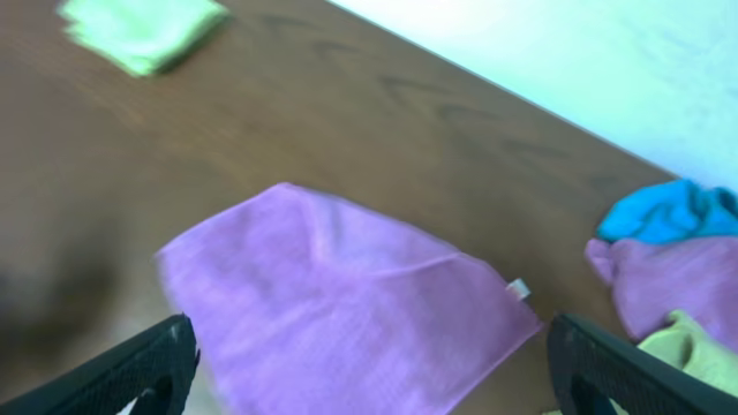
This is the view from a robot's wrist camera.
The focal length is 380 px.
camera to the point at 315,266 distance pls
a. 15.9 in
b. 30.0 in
a. 15.9 in

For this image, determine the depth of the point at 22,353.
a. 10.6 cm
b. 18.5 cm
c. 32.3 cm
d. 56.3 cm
c. 32.3 cm

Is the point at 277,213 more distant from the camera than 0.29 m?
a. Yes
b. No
a. Yes

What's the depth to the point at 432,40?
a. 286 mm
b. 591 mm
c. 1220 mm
b. 591 mm

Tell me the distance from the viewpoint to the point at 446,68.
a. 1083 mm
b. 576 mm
b. 576 mm

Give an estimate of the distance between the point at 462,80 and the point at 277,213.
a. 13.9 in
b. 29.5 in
a. 13.9 in

